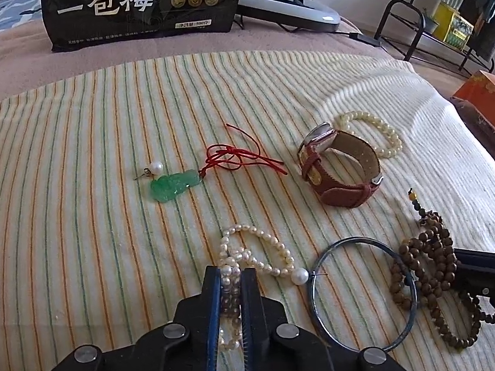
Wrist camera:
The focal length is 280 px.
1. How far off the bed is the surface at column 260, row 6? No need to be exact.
0.03 meters.
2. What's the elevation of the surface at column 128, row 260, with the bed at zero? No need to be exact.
0.00 meters.
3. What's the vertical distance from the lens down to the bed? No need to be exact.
0.13 meters.
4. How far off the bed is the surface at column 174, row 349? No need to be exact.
0.04 meters.
